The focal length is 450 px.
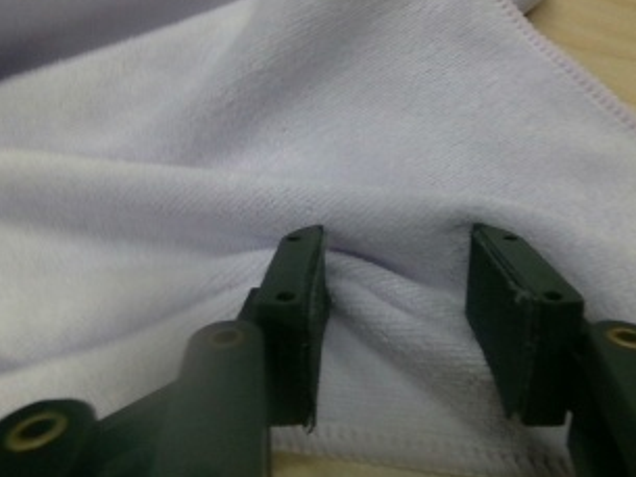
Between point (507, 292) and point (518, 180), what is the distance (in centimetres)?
4.5

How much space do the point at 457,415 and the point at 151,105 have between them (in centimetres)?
13.4

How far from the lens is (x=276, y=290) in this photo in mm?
79

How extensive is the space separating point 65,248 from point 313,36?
9.4 cm

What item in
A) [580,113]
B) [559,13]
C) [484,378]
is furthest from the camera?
[559,13]

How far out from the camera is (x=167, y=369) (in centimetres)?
10.3

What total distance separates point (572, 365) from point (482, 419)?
23 millimetres

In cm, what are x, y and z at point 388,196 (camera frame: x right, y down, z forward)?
(1.7, -1.0, 10.7)

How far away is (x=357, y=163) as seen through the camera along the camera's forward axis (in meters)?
0.13

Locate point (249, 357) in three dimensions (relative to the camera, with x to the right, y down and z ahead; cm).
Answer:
(-1.0, 1.7, 6.6)

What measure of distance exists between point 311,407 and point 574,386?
0.143ft

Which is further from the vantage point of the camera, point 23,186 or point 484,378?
point 23,186

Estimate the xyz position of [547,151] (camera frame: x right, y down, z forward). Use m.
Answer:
(0.059, -0.023, 0.112)

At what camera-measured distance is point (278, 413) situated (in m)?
0.08

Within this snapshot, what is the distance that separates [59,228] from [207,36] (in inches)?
3.30

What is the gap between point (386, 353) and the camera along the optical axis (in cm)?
9.5

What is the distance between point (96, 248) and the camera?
0.13m

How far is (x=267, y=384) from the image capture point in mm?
66

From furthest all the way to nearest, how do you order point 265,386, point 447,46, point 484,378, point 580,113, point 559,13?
point 559,13
point 447,46
point 580,113
point 484,378
point 265,386

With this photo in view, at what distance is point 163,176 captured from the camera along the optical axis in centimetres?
12.3

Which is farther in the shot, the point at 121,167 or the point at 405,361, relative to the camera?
the point at 121,167

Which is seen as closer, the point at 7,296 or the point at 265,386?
the point at 265,386

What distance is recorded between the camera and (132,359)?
10.7 cm
